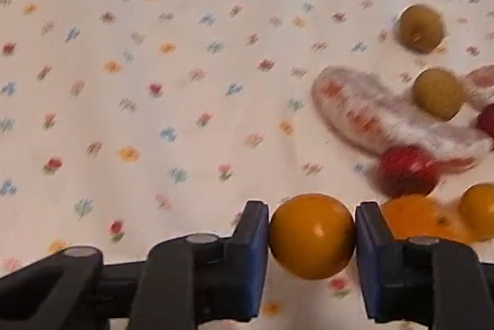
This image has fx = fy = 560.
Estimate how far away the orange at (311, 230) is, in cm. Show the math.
Actual size ≈ 2.2 cm
Endpoints: (311, 193), (311, 279)
Size in the image = 279 − 193 = 86 px
Depth = focal length × actual size / size in the image = 560 × 2.2 / 86 = 14.3 cm
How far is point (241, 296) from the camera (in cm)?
9.9
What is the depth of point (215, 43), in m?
0.287
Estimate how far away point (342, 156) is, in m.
0.246
